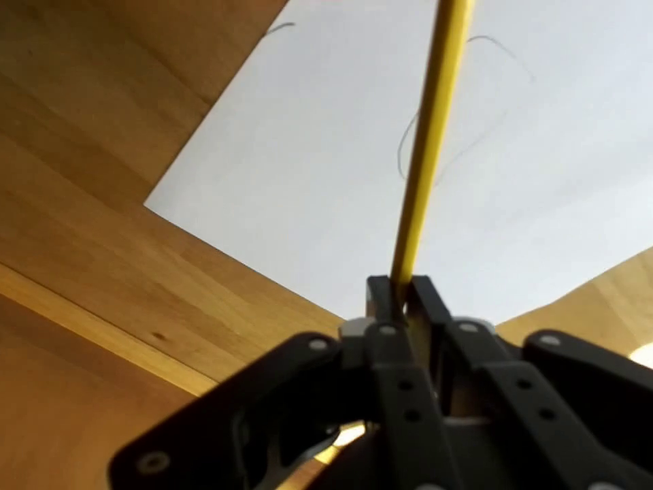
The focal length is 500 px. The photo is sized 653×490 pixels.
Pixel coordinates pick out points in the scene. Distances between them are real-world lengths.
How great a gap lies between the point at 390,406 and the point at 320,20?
0.15 meters

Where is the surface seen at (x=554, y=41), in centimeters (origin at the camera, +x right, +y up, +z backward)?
(8.6, 7.7, -19.3)

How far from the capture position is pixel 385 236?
27.3 cm

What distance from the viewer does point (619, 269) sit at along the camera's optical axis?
10.86 inches

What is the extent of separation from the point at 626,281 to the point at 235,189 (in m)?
0.22

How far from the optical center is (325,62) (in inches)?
8.08

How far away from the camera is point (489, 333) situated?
0.13 meters

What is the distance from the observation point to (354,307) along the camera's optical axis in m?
0.32

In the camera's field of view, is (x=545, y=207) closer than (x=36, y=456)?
Yes

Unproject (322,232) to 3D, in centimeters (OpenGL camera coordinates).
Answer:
(-0.3, 0.7, -27.4)

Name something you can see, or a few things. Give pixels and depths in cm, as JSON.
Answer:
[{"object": "white paper", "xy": [296, 176], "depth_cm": 24.8}, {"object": "yellow pencil", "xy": [433, 128], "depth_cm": 11.8}]

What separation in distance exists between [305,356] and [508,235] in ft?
0.60

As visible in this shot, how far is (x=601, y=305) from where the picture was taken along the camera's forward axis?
0.977 ft

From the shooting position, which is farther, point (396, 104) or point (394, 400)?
point (396, 104)

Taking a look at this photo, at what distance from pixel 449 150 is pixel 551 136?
4.3 cm

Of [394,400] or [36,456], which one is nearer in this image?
[394,400]

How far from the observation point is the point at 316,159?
0.788 ft

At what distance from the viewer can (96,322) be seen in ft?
1.13
